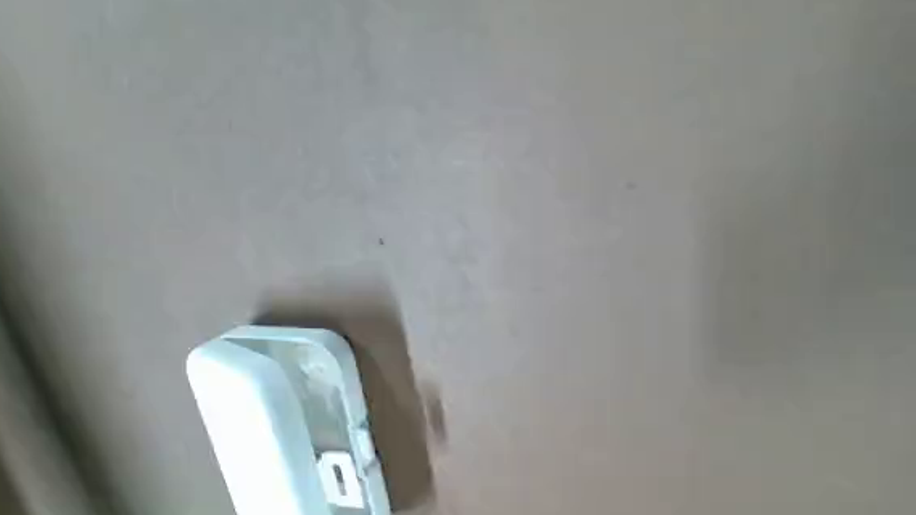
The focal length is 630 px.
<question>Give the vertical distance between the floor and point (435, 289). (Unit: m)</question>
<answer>Its height is 0.000 m.</answer>
